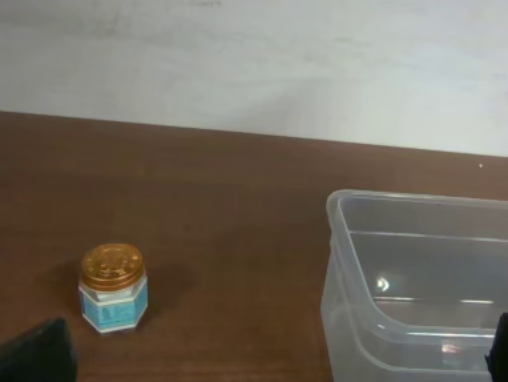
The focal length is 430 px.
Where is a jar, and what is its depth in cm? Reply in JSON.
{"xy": [113, 278], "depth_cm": 27.5}
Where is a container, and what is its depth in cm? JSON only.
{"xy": [443, 262], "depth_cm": 35.0}
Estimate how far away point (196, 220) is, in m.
0.425
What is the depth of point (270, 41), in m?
0.573
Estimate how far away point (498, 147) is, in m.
0.685
